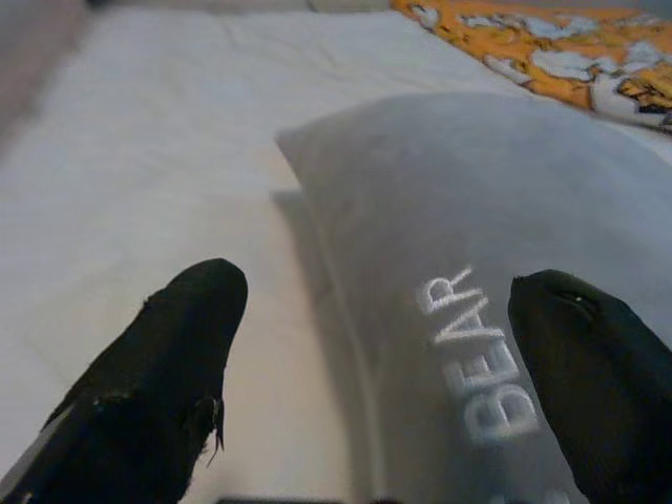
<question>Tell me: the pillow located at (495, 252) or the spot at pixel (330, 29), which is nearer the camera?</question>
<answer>Of the pillow located at (495, 252) and the spot at pixel (330, 29), the shallower in depth is the pillow located at (495, 252).</answer>
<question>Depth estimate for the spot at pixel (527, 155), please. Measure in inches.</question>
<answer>The spot at pixel (527, 155) appears at a camera distance of 9 inches.</answer>
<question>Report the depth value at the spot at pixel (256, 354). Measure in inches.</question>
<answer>The camera sees the spot at pixel (256, 354) at a depth of 11 inches.</answer>
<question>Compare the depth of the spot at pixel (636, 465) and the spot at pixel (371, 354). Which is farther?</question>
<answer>Comparing the spot at pixel (371, 354) and the spot at pixel (636, 465), the more distant object is the spot at pixel (371, 354).</answer>
